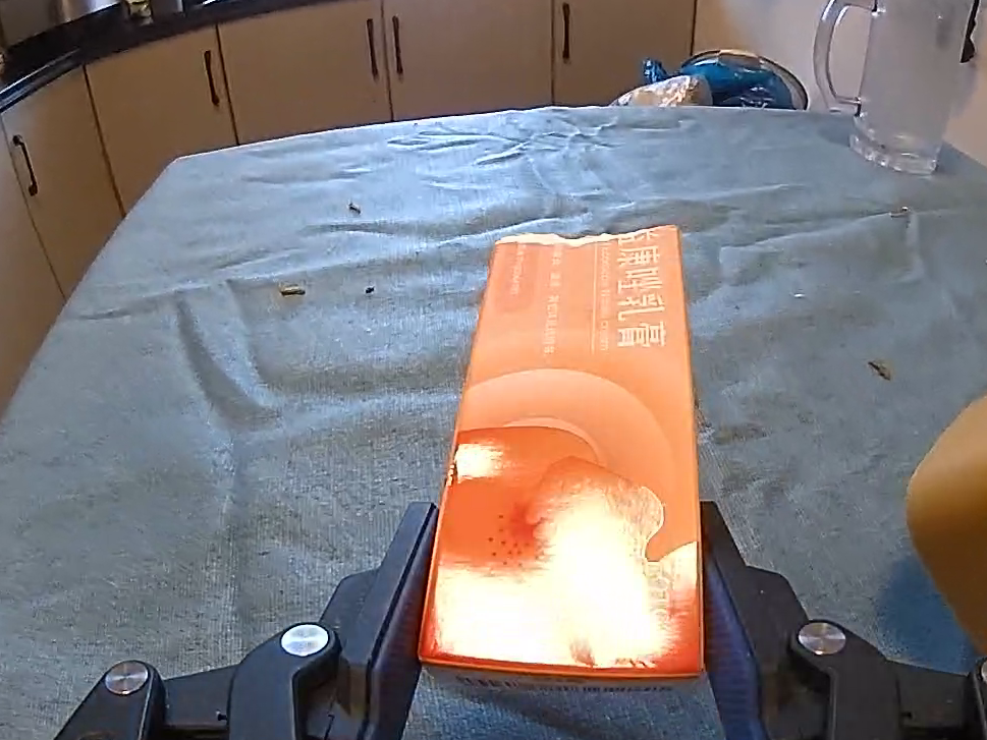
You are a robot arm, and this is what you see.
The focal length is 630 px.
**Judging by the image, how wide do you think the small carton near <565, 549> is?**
~4.5 centimeters

